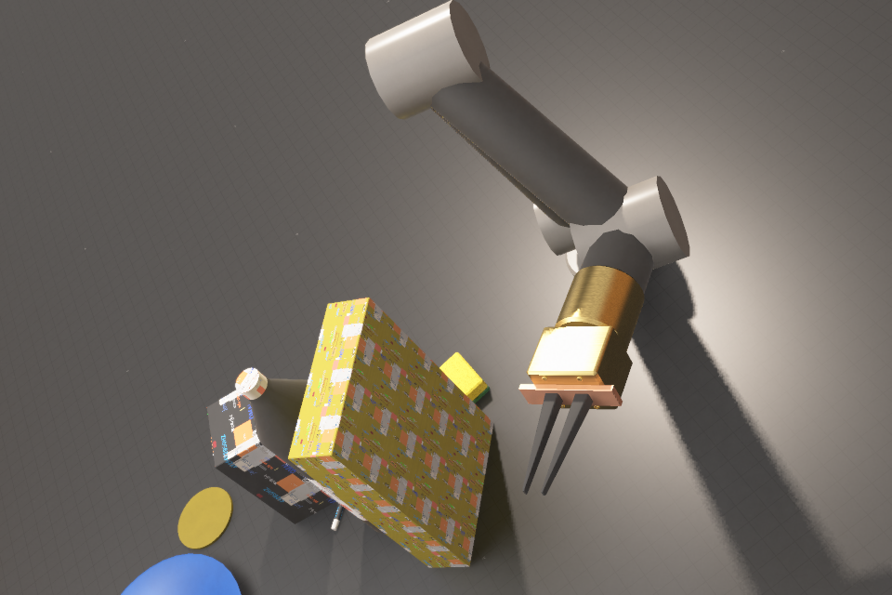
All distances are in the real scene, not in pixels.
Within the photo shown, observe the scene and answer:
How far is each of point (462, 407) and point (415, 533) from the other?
0.169 metres

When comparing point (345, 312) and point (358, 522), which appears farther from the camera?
point (358, 522)

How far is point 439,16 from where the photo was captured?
112.8 centimetres

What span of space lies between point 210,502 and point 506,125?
2.614ft

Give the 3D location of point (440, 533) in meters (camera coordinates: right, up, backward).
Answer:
(-0.006, -0.263, -1.394)

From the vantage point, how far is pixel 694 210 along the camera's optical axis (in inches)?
61.48

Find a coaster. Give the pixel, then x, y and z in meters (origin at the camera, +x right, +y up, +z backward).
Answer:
(205, 518), at (-0.324, -0.297, -1.684)

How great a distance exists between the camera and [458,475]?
1.444 metres

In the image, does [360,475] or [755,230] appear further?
[755,230]

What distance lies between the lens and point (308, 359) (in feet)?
5.771

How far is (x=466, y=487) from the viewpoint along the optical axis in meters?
1.458

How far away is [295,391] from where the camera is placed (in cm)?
135.4

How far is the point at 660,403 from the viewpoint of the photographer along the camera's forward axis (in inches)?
56.42

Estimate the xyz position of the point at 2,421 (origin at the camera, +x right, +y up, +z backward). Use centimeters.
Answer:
(-72.2, -20.2, -203.2)

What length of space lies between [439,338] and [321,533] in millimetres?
295

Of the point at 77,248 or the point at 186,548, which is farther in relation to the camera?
the point at 77,248

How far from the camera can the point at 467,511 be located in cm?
145.2

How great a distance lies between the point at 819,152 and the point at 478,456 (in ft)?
1.816
